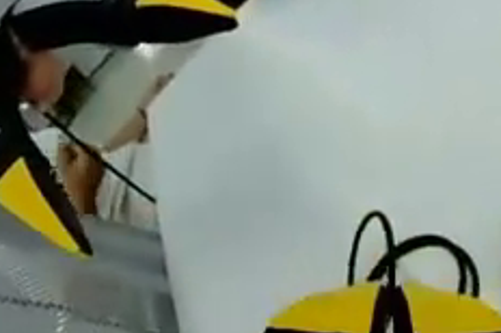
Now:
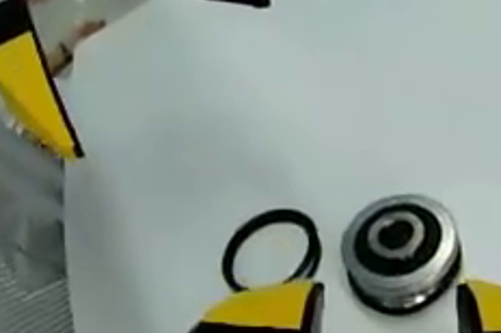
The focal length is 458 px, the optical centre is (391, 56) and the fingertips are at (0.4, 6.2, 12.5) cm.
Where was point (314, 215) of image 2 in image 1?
[450, 234]
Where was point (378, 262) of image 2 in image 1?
out of view
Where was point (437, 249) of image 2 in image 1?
out of view
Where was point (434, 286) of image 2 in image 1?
out of view
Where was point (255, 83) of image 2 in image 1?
[339, 94]
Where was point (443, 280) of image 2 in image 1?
out of view
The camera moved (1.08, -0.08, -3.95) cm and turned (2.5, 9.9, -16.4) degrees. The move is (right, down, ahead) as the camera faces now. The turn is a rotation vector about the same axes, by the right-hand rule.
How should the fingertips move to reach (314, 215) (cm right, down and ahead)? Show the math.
Match in image 1: (450, 234)
Lens distortion: large, but it mostly cancels out here
With the camera's turn undone = (450, 234) rotated by (-2.5, -9.9, 16.4) degrees = (315, 256)
Shift in y = 256 - 215 = 41 px
Pixels from centre = 256 - 56 = 200 px
Depth = (focal length * move down - pixels from centre * move ahead) / shift = (458 * (-0.08) - 200 * (-3.95)) / 41 = (-36.64 - (-790)) / 41 = 753.36 / 41 = 18.4 cm
Right of the camera ~ -3.3 cm
Down from the camera ~ 6.7 cm
From the fingertips = (right, down, depth) - fingertips = (-3.3, 6.7, 18.4) - (0.4, 6.2, 12.5) = (-3.7, 0.5, 5.9) cm
Between the fingers? no
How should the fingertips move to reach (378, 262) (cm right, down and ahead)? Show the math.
Match in image 1: out of view, so can't triangulate
Estimated depth ~ 14.2 cm
Right of the camera ~ -0.4 cm
Down from the camera ~ 6.9 cm
From the fingertips = (right, down, depth) - fingertips = (-0.4, 6.9, 14.2) - (0.4, 6.2, 12.5) = (-0.8, 0.7, 1.7) cm
Between the fingers? no
